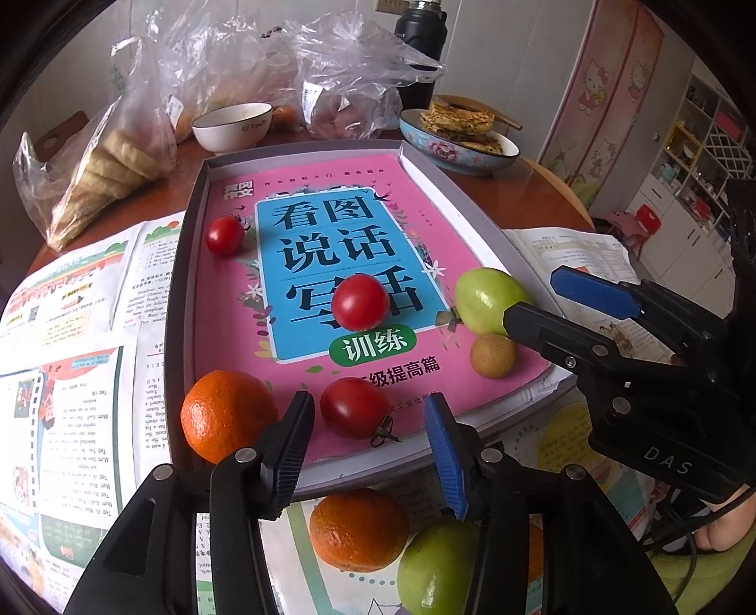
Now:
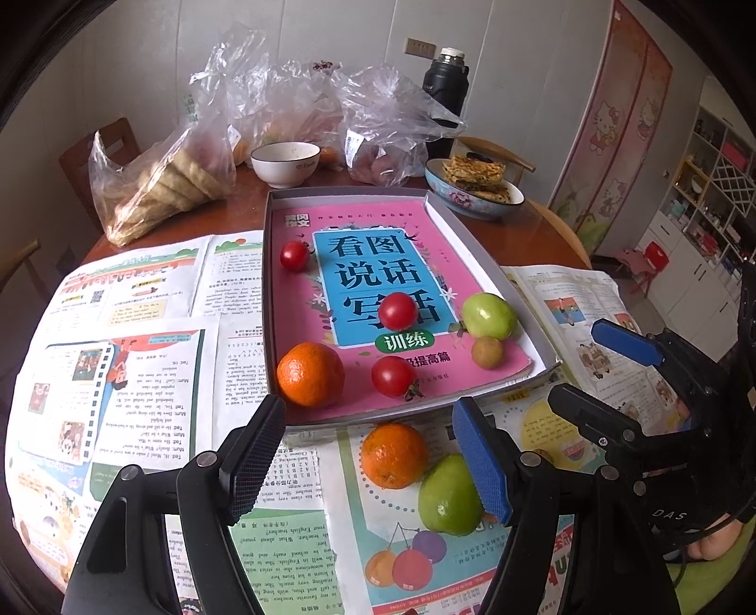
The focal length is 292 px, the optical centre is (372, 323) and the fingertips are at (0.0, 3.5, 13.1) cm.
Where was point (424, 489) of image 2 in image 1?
[404, 568]
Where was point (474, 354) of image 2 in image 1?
[474, 359]
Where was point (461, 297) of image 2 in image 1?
[452, 274]
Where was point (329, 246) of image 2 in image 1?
[274, 217]
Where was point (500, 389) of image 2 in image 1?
[514, 410]
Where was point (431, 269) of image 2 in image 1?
[409, 237]
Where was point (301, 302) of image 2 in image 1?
[230, 298]
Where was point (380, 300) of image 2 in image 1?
[336, 286]
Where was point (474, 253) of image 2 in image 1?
[466, 215]
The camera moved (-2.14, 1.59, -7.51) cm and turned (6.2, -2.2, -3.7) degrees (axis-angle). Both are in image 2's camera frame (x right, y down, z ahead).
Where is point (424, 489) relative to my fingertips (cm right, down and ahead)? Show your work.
In image 1: (404, 568)
Lens distortion: too large to triangulate
Depth by eye ≈ 15.0 cm
Right of the camera ≈ 3.0 cm
Down from the camera ≈ 9.7 cm
Offset = (right, down, depth) - fingertips = (3.0, 9.7, 15.0) - (0.0, 3.5, 13.1) = (3.0, 6.2, 1.9) cm
Between the fingers? no
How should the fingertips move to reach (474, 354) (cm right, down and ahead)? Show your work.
In image 1: (474, 359)
Lens distortion: small
Without the rotation = (474, 359) rotated by (-6.2, 2.2, 3.7) degrees = (485, 400)
Shift in y = 400 - 354 = 46 px
Pixels from centre = 400 - 323 = 77 px
Depth = (focal length · move down - pixels from centre · move ahead) / shift = (292 · 1.59 - 77 · (-7.51)) / 46 = (464.28 - (-578.27)) / 46 = 1042.55 / 46 = 22.7 cm
Right of the camera ≈ 8.3 cm
Down from the camera ≈ 2.5 cm
Offset = (right, down, depth) - fingertips = (8.3, 2.5, 22.7) - (0.0, 3.5, 13.1) = (8.3, -1.0, 9.6) cm
Between the fingers? no
